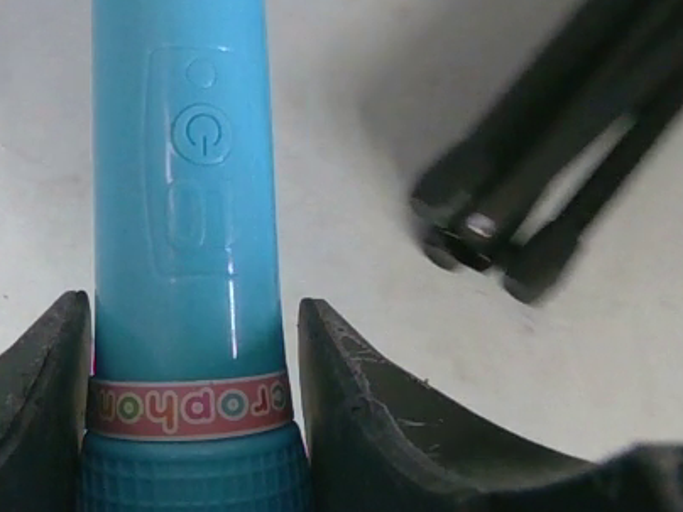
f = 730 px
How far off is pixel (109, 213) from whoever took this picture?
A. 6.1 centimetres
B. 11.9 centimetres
B.
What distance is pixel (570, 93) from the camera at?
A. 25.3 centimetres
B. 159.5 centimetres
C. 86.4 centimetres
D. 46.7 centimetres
A.
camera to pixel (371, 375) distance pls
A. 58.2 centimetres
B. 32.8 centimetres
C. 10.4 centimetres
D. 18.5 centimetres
C.
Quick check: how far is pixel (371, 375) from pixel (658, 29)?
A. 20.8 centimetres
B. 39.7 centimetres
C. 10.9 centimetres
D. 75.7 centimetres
A.
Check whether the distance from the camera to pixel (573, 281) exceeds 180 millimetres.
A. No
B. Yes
B.
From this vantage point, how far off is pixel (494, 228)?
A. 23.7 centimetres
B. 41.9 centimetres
A.
